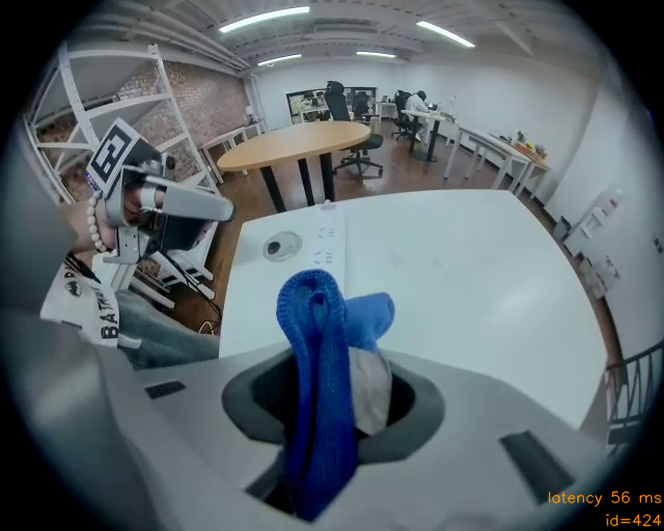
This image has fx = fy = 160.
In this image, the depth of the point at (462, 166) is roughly 2.01 meters.
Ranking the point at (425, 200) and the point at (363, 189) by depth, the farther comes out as the point at (363, 189).
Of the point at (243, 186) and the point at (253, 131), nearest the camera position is the point at (243, 186).
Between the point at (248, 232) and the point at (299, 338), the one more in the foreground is the point at (299, 338).
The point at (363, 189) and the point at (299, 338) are 1.90 meters apart.
